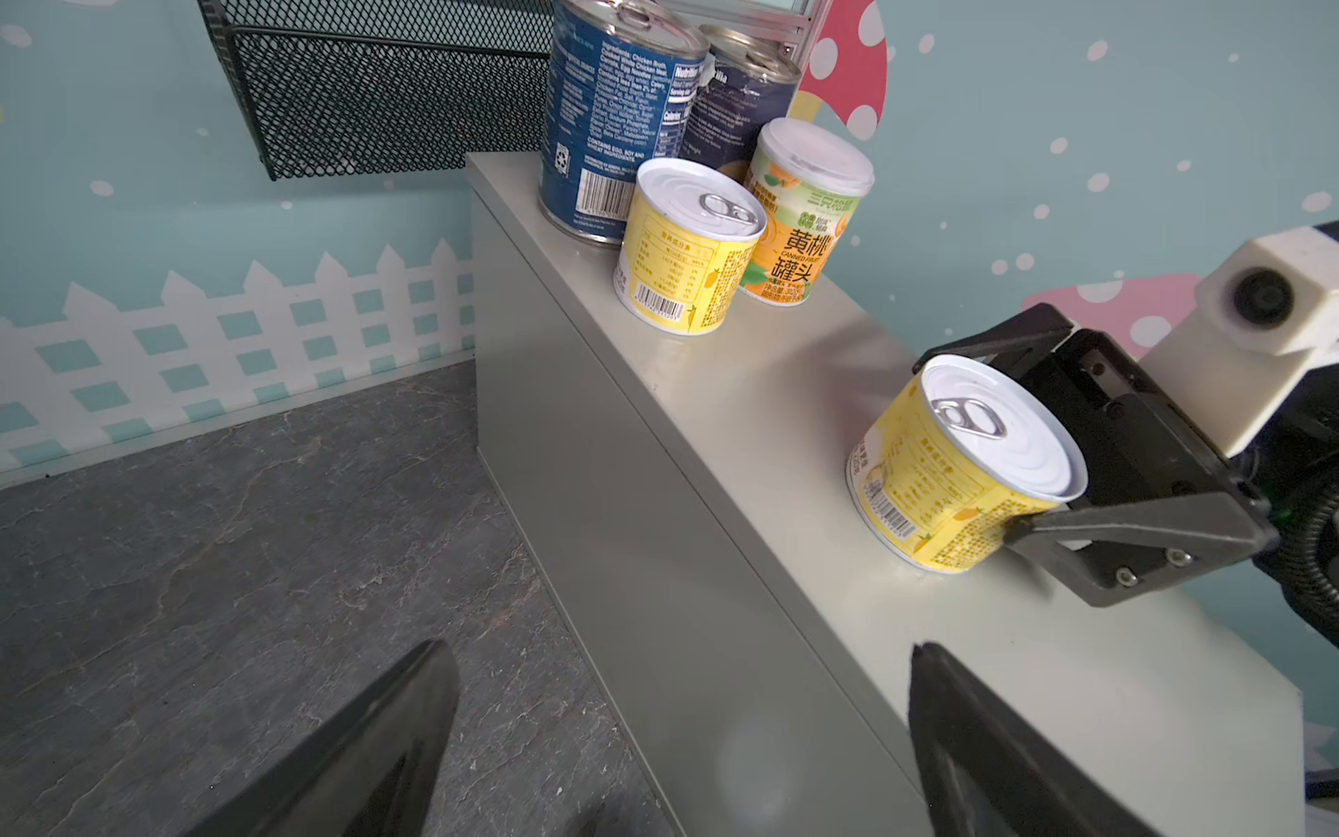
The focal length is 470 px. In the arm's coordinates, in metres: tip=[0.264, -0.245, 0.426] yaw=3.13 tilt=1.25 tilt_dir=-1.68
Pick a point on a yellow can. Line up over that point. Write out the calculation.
Yellow can: at (964, 457)
Spot straight below the gripper: below the picture
Error right in the picture ≈ 0.117 m
Error up in the picture ≈ 0.080 m
Picture right, in the arm's axes = (cos(yaw), sin(yaw)) = (cos(3.13), sin(3.13)) = (-1.000, 0.012)
Picture up, in the arm's axes = (-sin(yaw), cos(yaw)) = (-0.012, -1.000)
Move = error right × picture right + error up × picture up = 0.117 × (-1.000, 0.012) + 0.080 × (-0.012, -1.000) = (-0.118, -0.079) m
Goal = tip + move = (0.264, -0.245) + (-0.118, -0.079) = (0.146, -0.324) m
Length of the move = √((-0.118)² + (-0.079)²) = 0.142 m
Lined up before moving (within 0.02 m)? 0.142 ≥ 0.02, so no
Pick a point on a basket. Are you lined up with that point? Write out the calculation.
Basket: at (369, 85)
Spot straight below the gripper: below the picture
Error right in the picture ≈ -0.187 m
Error up in the picture ≈ 0.306 m
Picture right, in the arm's axes = (cos(yaw), sin(yaw)) = (cos(3.13), sin(3.13)) = (-1.000, 0.012)
Picture up, in the arm's axes = (-sin(yaw), cos(yaw)) = (-0.012, -1.000)
Move = error right × picture right + error up × picture up = -0.187 × (-1.000, 0.012) + 0.306 × (-0.012, -1.000) = (0.183, -0.308) m
Goal = tip + move = (0.264, -0.245) + (0.183, -0.308) = (0.447, -0.553) m
Length of the move = √(0.183² + (-0.308)²) = 0.358 m
Lined up (within 0.02 m)? 0.358 ≥ 0.02, so no
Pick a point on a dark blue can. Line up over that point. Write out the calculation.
Dark blue can: at (625, 62)
Spot straight below the gripper: below the picture
Error right in the picture ≈ -0.036 m
Error up in the picture ≈ 0.250 m
Picture right, in the arm's axes = (cos(yaw), sin(yaw)) = (cos(3.13), sin(3.13)) = (-1.000, 0.012)
Picture up, in the arm's axes = (-sin(yaw), cos(yaw)) = (-0.012, -1.000)
Move = error right × picture right + error up × picture up = -0.036 × (-1.000, 0.012) + 0.250 × (-0.012, -1.000) = (0.033, -0.250) m
Goal = tip + move = (0.264, -0.245) + (0.033, -0.250) = (0.297, -0.495) m
Length of the move = √(0.033² + (-0.250)²) = 0.252 m
Lined up before moving (within 0.02 m)? 0.252 ≥ 0.02, so no
